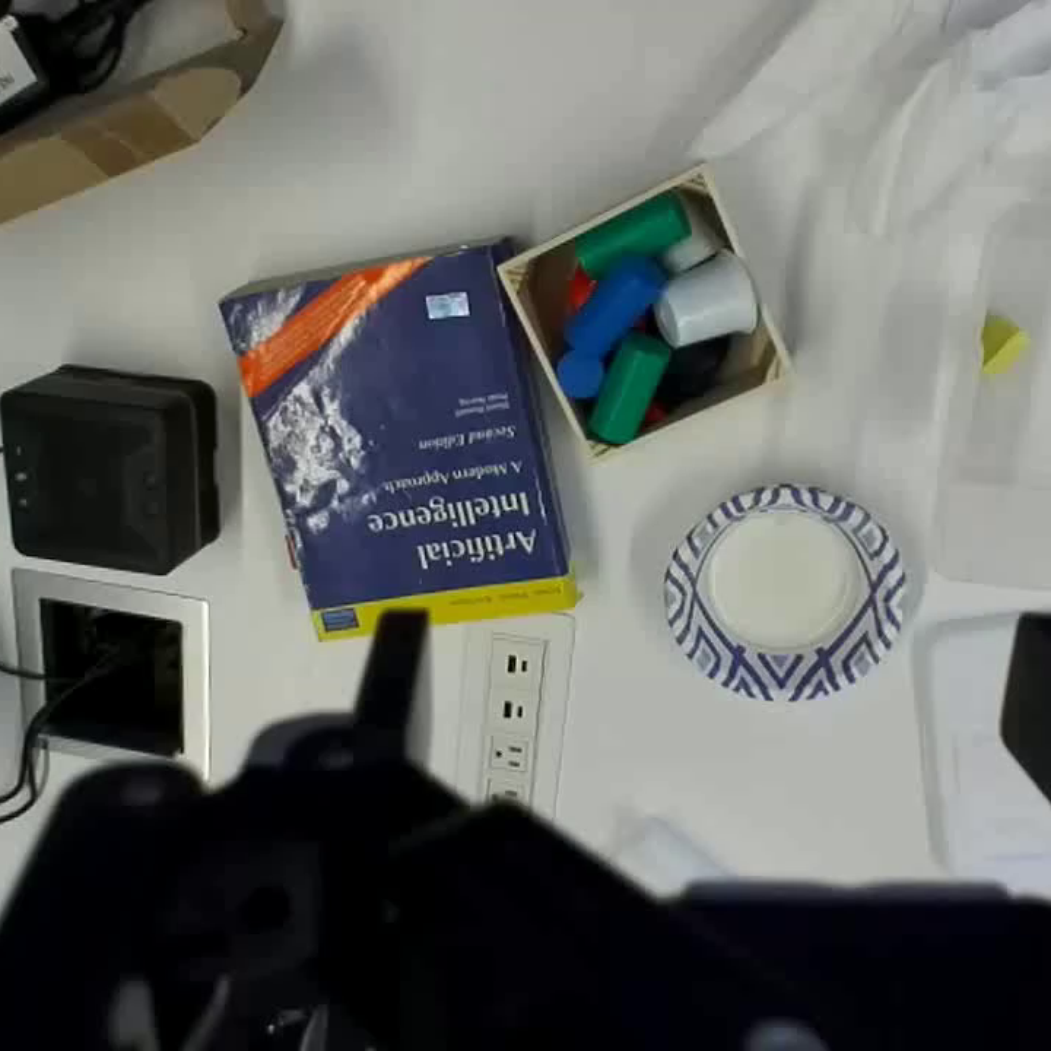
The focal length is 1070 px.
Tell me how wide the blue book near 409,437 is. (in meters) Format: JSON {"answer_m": 0.182}
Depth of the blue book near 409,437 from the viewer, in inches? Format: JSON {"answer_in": 26.8}
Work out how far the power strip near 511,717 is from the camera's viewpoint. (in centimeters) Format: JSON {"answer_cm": 78.7}
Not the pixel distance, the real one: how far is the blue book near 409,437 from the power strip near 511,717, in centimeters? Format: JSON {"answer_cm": 23.3}
